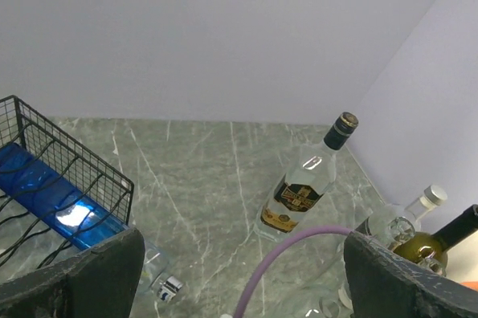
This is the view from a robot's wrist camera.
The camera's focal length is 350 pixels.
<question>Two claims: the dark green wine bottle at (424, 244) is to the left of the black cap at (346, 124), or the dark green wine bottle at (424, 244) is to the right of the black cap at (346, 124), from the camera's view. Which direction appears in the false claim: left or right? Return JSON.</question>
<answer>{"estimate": "left"}</answer>
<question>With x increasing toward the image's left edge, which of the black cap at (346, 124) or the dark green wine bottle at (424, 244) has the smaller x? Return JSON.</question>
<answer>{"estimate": "the dark green wine bottle"}</answer>
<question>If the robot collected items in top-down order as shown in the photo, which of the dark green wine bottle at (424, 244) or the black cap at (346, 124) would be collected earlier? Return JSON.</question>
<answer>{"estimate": "the black cap"}</answer>
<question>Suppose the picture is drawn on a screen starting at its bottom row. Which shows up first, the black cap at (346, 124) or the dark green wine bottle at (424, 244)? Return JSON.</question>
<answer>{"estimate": "the dark green wine bottle"}</answer>
